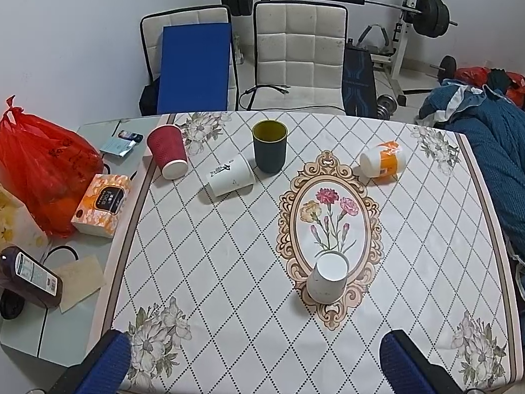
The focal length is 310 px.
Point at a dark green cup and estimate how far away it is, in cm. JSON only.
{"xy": [269, 133], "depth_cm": 62.9}
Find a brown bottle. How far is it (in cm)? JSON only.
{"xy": [11, 269], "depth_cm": 42.1}
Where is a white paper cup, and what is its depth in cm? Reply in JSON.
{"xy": [327, 278], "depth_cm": 47.2}
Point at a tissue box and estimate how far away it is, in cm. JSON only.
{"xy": [100, 206], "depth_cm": 60.8}
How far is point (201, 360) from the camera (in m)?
0.505
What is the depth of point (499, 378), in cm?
43.1
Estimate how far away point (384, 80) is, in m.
2.063
